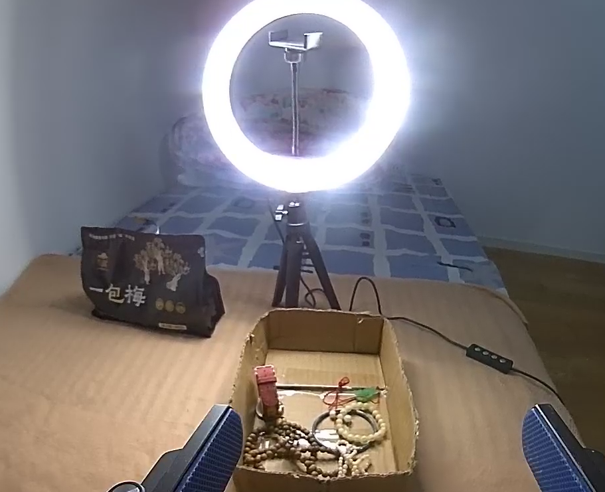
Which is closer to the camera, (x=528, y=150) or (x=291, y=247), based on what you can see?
(x=291, y=247)

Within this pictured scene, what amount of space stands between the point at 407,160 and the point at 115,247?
4.582 feet

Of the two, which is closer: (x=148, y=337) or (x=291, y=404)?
(x=291, y=404)

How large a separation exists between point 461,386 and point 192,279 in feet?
1.277

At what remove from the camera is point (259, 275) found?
752mm

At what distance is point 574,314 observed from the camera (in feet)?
4.117

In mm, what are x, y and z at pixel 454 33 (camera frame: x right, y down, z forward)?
(581, -912, 1462)

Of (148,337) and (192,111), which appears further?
(192,111)

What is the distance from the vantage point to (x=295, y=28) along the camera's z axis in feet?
1.475

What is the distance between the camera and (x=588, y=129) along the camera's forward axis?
58.24 inches

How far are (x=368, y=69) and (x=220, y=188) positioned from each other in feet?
3.122

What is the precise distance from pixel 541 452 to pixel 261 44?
517mm

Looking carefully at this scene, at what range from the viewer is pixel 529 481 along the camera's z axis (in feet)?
1.064

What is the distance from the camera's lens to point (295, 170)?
1.675 feet

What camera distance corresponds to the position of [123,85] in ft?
3.322

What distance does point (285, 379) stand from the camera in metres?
0.483

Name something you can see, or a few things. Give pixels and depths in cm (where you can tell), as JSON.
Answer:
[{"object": "cardboard box", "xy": [325, 485], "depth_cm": 29.4}, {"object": "lit ring light", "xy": [306, 96]}, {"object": "cream bead bracelet", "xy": [361, 421]}, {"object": "black snack bag", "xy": [152, 282], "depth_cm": 57.4}, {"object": "red watch strap", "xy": [268, 388], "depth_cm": 40.4}, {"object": "short tripod", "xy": [298, 269], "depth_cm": 54.9}]

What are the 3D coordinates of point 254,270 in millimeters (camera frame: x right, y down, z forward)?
(-94, 46, 797)
